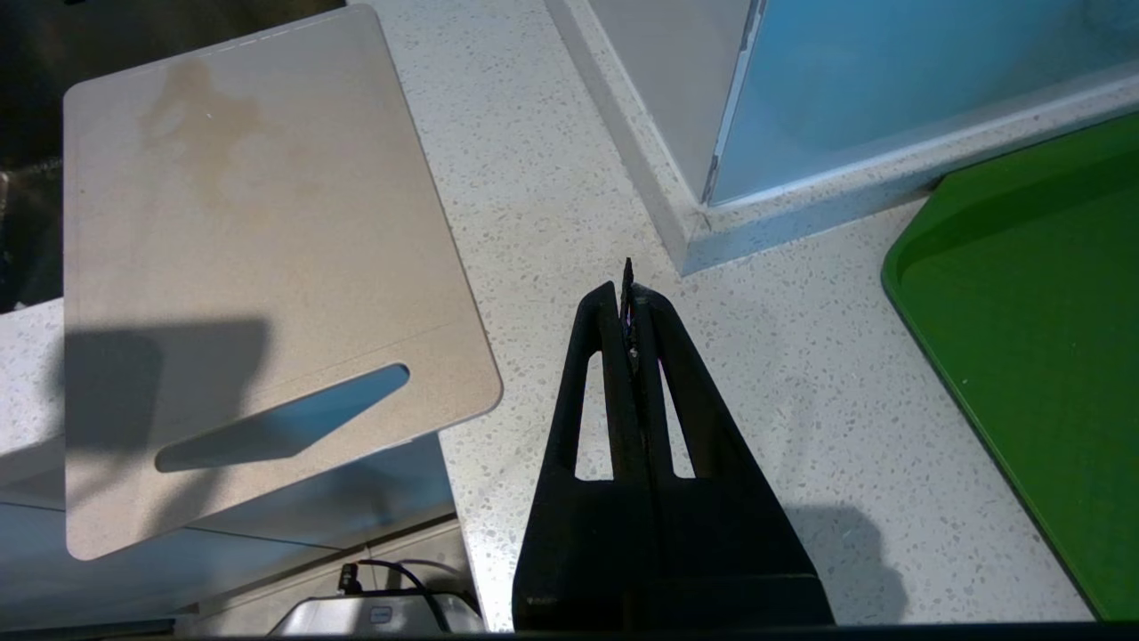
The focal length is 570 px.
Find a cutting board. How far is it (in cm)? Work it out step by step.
Pixel: (274, 344)
Endpoints: (66, 328), (438, 201)
Apparent size = sqrt((438 - 66)^2 + (328 - 201)^2) = 393 px
True size ≈ 24.6 cm
Distance = focal length * true size / apparent size = 570 * 24.6 / 393 = 35.7 cm
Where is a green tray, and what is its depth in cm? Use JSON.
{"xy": [1010, 270], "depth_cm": 35.9}
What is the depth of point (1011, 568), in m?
0.288
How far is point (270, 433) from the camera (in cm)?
32.7
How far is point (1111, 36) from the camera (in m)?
0.339
